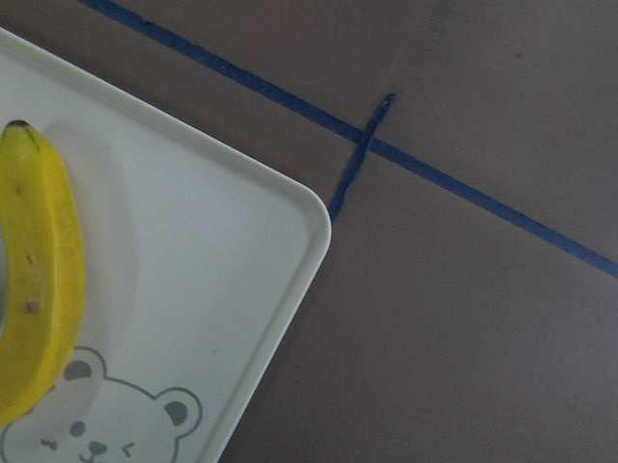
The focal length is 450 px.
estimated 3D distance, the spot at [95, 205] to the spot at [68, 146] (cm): 4.1
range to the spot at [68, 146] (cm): 28.2
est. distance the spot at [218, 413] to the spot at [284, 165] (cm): 17.3
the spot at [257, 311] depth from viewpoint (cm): 30.4
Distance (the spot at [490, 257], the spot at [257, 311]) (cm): 17.7
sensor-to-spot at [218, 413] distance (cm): 30.1
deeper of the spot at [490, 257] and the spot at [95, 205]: spot at [490, 257]
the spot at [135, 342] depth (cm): 29.2
